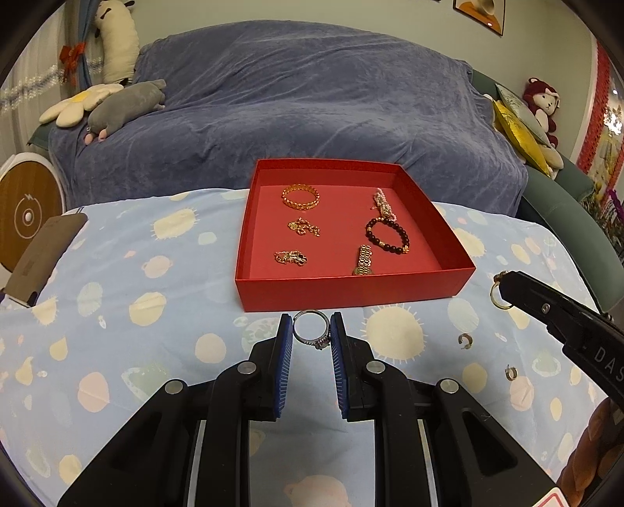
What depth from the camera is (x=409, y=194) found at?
35.1 cm

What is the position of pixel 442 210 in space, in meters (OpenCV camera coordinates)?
(0.237, -0.095, 0.393)

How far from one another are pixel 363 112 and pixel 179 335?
98.1 cm

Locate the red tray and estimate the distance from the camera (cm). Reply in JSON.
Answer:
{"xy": [351, 291], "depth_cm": 21.4}

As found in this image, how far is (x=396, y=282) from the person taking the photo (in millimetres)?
213

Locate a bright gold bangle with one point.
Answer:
[300, 196]

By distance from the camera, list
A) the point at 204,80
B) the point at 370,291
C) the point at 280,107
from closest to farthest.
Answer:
the point at 370,291 < the point at 280,107 < the point at 204,80

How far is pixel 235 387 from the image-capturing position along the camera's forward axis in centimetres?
6.8

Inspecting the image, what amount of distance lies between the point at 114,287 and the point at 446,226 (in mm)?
411

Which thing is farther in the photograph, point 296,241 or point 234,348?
point 296,241

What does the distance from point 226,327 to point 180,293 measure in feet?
0.219

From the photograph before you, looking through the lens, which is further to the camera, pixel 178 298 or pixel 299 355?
pixel 178 298

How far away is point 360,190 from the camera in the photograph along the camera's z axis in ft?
1.279

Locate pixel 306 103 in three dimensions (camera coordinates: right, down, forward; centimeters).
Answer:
(-3.0, -65.4, 84.0)

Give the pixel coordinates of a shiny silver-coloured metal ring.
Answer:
(311, 328)

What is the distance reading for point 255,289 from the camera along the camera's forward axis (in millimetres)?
197

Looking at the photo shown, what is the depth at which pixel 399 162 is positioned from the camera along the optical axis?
2.462 ft

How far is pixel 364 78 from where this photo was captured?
34.88 inches

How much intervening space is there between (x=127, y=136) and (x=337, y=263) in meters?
0.943

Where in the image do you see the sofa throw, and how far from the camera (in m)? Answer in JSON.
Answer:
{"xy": [312, 101], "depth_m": 0.861}

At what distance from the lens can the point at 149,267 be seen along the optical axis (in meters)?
0.242
